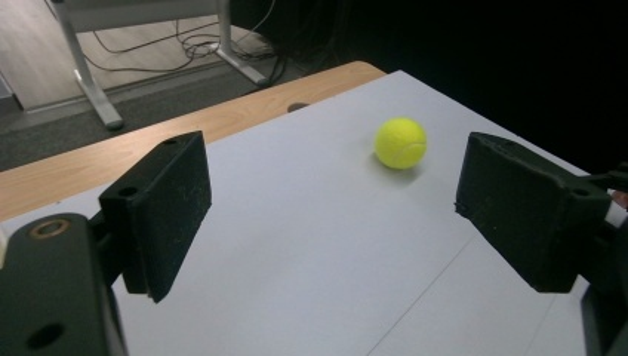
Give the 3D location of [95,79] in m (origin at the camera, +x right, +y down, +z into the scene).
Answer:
(-1.132, -0.512, 1.654)

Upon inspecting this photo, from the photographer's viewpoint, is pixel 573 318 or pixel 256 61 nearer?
pixel 573 318

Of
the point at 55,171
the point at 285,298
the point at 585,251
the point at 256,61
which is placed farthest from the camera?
the point at 256,61

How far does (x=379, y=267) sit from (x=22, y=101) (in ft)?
6.04

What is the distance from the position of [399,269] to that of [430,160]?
0.20m

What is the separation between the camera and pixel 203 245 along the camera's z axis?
0.997ft

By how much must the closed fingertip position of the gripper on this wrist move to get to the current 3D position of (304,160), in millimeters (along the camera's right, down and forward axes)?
(-17, -17, 306)

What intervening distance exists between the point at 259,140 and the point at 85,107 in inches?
58.35

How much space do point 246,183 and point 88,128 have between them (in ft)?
4.54

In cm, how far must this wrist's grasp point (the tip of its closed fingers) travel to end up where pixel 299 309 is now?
20.5

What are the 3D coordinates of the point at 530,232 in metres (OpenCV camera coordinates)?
(0.052, 0.013, 0.076)

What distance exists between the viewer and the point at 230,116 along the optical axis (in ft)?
1.64

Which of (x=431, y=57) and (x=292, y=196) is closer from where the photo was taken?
(x=292, y=196)

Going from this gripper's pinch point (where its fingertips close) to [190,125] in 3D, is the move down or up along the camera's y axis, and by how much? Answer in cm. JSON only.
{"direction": "up", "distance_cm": 7.2}

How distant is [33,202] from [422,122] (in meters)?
0.53

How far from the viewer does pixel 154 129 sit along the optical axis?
1.485ft

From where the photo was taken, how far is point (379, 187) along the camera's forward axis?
0.40 m

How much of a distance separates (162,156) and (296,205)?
277mm

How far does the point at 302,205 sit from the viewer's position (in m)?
0.36

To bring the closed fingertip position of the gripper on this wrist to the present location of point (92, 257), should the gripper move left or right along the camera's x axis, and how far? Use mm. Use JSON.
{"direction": "left", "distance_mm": 45}

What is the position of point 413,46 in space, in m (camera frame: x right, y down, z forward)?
(0.406, -0.532, 1.297)

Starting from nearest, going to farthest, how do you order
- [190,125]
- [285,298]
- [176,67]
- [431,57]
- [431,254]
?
1. [285,298]
2. [431,254]
3. [190,125]
4. [431,57]
5. [176,67]

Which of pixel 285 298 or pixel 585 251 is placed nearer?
pixel 585 251

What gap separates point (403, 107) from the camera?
0.55m

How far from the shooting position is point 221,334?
250mm

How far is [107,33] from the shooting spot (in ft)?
6.67

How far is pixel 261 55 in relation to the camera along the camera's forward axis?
2093 millimetres
